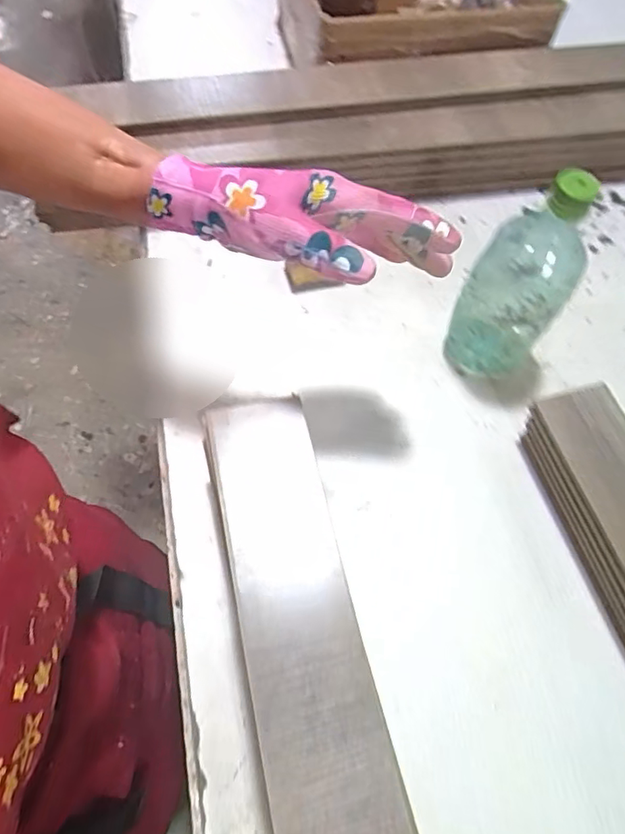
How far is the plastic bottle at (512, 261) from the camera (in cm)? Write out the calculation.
Edge pixels: (595, 176), (458, 372)
True size: about 20.8 cm
Apparent size = sqrt((595 - 458)^2 + (372 - 176)^2) = 239 px
Focal length: about 530 px
Distance from the camera = focal length * true size / apparent size = 530 * 20.8 / 239 = 46.1 cm
